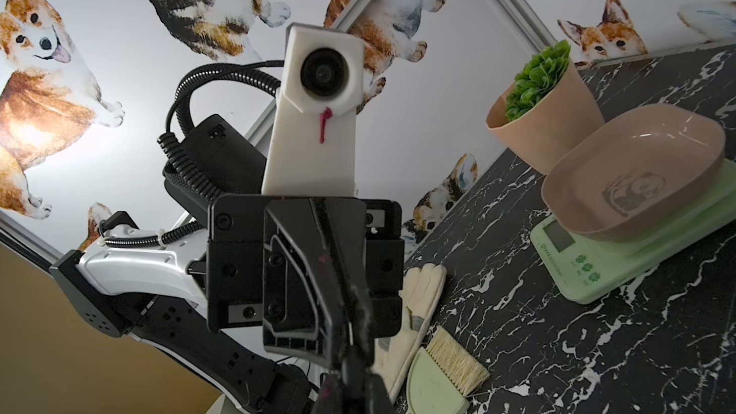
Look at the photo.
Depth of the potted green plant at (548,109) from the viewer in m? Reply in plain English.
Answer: Roughly 0.436 m from the viewpoint.
